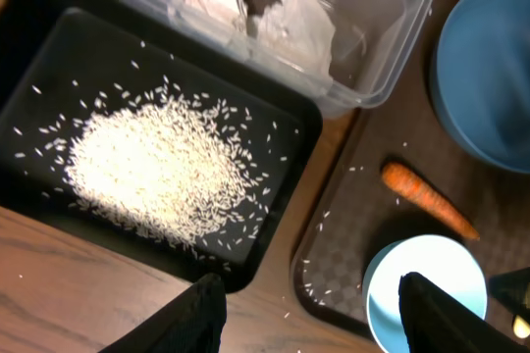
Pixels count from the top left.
How far must the fingertips go to be at the dark brown serving tray @ (504, 199)? -> Around 353 mm.
State the lateral offset of the carrot @ (399, 177) with respect to the gripper tips. -> 92 mm right.
How far from the camera would you say the carrot @ (399, 177) is? -> Around 324 mm.
